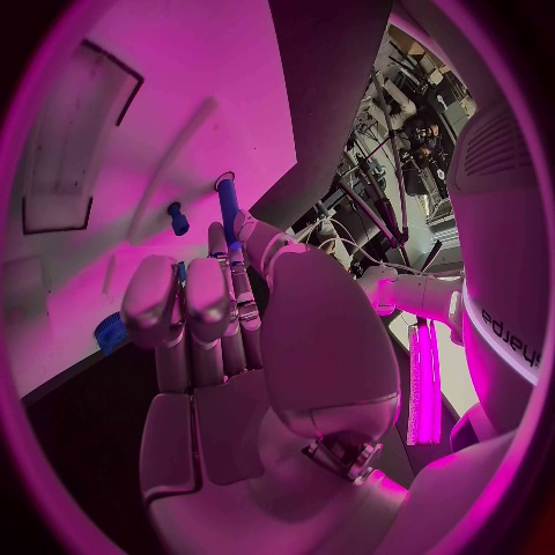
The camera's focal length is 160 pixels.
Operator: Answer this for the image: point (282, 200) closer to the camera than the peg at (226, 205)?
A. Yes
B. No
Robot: B
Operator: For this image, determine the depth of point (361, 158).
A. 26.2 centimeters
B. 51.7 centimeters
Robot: B
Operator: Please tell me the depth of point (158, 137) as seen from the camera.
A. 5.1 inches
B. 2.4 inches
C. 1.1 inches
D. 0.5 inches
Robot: B
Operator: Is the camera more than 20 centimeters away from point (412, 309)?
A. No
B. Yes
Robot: B
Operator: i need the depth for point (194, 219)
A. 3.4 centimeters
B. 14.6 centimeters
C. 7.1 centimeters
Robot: B
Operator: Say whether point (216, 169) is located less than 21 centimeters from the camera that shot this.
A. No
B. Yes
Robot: B
